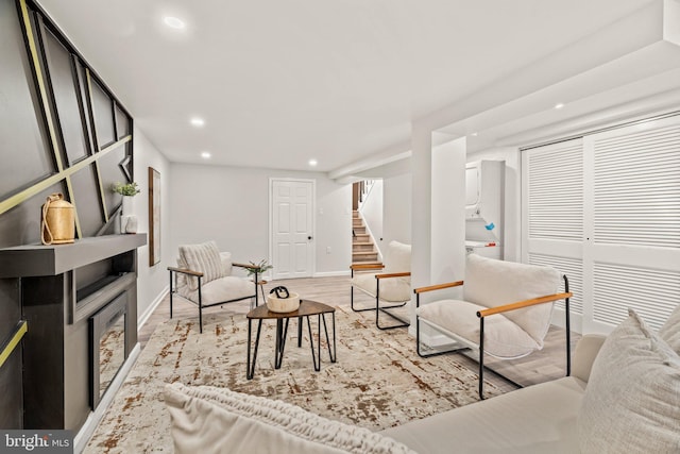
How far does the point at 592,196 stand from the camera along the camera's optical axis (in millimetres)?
3344

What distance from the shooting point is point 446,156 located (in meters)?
3.25

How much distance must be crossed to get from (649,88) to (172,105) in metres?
4.02

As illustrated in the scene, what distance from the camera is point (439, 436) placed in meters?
1.18

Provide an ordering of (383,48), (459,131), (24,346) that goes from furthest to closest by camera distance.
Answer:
(459,131) → (383,48) → (24,346)

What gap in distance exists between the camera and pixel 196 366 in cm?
274

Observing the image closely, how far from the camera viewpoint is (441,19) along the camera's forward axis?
1.72 m

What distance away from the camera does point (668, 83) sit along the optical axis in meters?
2.49

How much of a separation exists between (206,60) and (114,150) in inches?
51.8

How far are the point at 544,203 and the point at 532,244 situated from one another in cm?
50

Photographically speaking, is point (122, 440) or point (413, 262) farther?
point (413, 262)

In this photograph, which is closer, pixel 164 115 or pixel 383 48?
pixel 383 48

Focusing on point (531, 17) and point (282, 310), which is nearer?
point (531, 17)

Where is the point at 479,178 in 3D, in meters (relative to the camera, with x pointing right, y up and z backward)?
(1.75, 0.61, -4.11)

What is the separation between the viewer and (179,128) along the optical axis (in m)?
3.80

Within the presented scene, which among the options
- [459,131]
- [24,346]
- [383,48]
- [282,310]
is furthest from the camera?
[459,131]

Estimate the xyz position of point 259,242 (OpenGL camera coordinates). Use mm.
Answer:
(-1620, -322, -6641)

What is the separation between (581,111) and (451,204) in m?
1.45

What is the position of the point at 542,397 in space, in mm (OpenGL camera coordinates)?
(886, -744, -1439)

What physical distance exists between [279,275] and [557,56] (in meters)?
5.76

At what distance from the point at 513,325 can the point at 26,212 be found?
3.00m

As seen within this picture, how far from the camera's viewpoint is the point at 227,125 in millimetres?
3717

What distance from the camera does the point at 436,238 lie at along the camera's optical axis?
3.21 m
